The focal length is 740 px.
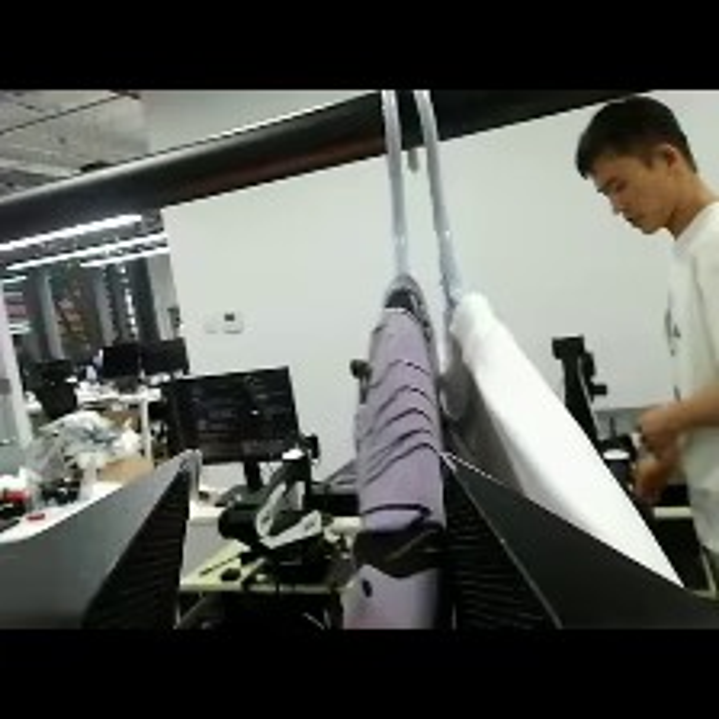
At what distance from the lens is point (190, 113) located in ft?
10.720

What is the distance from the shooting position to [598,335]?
8.624ft

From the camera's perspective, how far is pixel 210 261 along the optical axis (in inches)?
127.63

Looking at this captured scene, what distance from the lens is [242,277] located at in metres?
3.189

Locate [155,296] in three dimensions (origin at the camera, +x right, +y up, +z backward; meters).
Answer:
(-0.836, 0.541, -3.943)

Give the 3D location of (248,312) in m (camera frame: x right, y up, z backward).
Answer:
(-0.272, 0.368, -3.186)

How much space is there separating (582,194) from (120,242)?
95.16 inches

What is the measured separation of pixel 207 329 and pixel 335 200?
79.4cm

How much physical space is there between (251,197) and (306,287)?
1.530 ft

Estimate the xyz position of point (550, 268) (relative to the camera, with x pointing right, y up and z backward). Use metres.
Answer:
(0.868, 0.472, -2.676)

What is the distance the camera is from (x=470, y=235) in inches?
109.33

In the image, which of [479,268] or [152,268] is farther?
[152,268]

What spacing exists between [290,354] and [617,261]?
1.319 m

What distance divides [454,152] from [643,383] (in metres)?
1.097

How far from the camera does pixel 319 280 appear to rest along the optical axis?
3.060 m

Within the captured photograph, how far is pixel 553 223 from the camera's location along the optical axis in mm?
2664

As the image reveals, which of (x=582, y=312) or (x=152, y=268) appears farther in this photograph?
(x=152, y=268)

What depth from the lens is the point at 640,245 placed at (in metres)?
2.563

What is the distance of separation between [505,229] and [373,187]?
0.560 meters

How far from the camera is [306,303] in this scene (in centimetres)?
308.9
